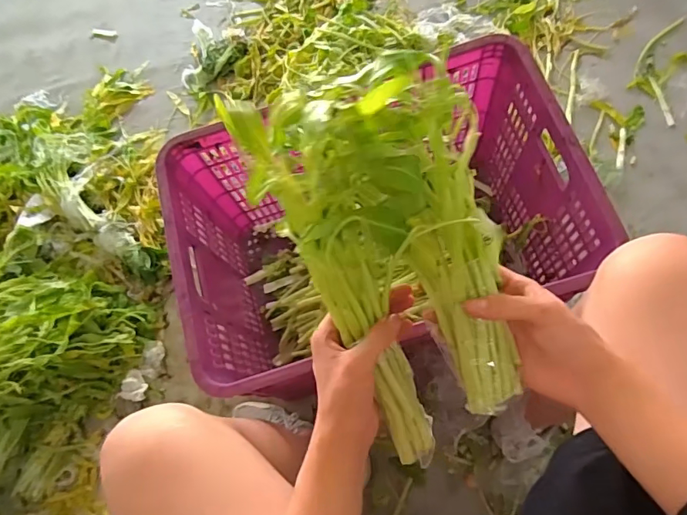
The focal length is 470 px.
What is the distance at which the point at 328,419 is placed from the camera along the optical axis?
1.356ft

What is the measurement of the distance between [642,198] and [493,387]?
33.29 inches

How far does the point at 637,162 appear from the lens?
105.5 cm

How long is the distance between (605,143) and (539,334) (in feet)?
2.840

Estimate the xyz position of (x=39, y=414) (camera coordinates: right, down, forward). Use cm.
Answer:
(-62.1, 32.1, 97.9)

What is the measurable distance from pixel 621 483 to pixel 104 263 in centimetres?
108.6

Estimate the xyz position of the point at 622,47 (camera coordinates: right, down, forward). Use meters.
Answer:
(0.689, -0.518, 1.157)

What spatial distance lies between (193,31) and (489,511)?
133.0 cm

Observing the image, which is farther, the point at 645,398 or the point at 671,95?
the point at 671,95

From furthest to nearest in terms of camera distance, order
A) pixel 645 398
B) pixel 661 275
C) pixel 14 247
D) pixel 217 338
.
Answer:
pixel 14 247, pixel 217 338, pixel 661 275, pixel 645 398

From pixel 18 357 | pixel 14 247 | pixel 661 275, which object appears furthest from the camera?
pixel 14 247

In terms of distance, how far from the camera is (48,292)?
1.006 meters

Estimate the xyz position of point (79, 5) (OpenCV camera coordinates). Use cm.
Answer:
(-78.0, -74.5, 141.6)

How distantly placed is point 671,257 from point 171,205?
64.2 centimetres

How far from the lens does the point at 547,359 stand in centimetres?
39.5

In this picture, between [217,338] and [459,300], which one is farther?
[217,338]

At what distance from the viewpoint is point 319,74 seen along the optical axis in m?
1.084

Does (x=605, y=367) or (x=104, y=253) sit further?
(x=104, y=253)

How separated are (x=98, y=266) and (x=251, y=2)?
2.754ft

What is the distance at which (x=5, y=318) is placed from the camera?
0.959 m

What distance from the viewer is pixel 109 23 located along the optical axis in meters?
1.383

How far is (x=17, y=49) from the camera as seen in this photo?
1.390m

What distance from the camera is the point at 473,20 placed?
1.228 metres
